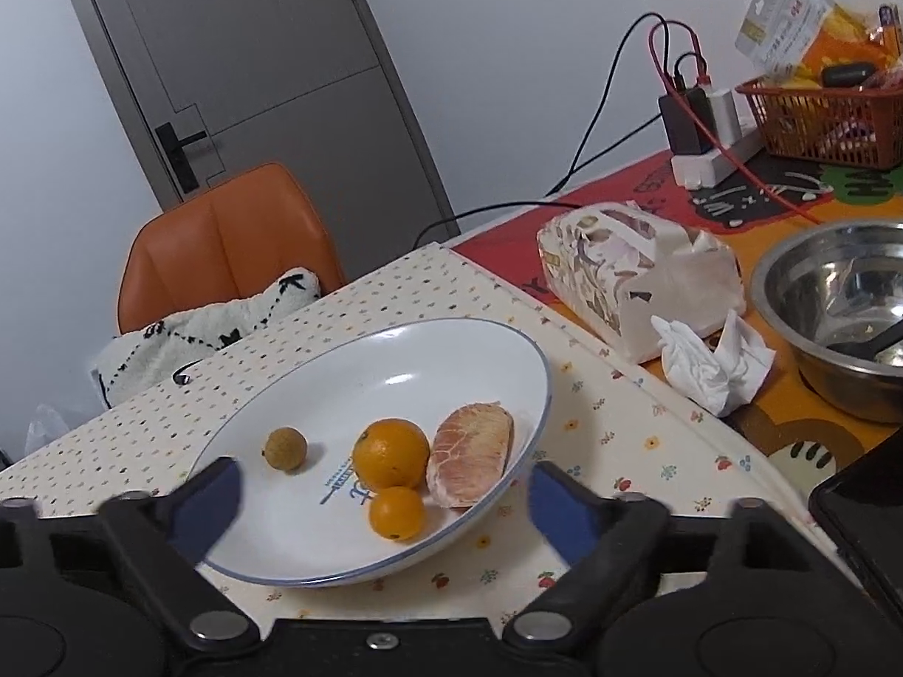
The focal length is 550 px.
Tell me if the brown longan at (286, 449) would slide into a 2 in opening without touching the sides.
yes
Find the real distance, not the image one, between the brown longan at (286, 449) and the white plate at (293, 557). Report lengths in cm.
~7.4 cm
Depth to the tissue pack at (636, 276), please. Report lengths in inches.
~10.7 in
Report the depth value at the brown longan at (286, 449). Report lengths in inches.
~12.5 in
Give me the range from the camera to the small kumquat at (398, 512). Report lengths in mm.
~235 mm
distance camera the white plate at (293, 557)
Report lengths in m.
~0.259 m
